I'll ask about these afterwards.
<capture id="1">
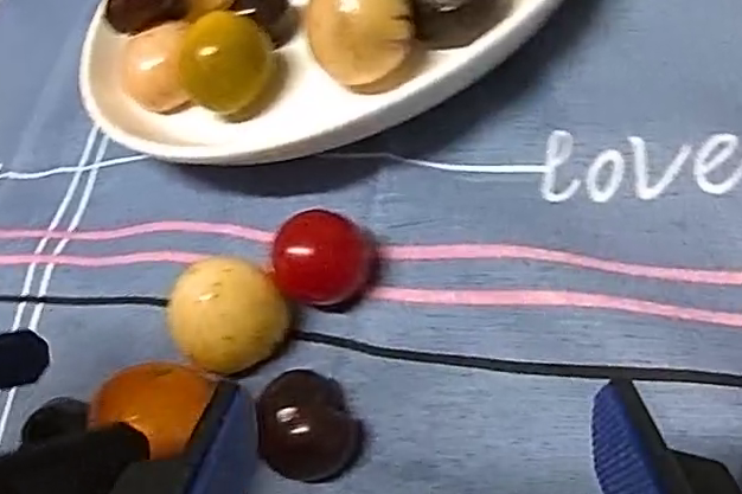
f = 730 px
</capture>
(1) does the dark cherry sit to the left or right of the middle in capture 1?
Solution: Left.
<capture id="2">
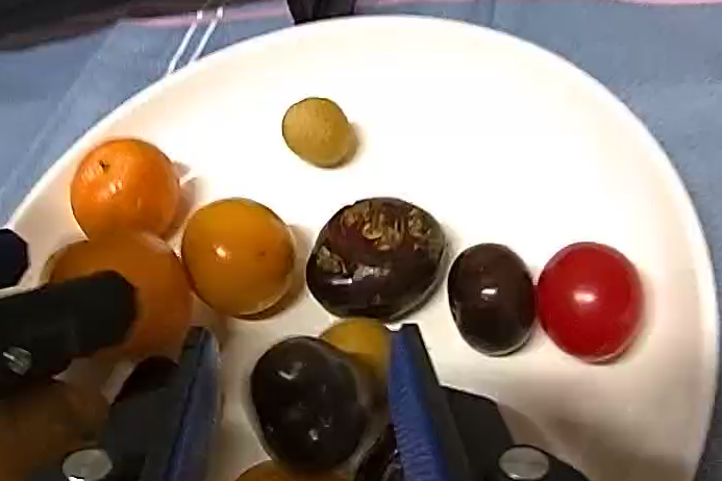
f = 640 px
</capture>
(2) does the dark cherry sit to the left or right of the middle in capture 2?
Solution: Right.
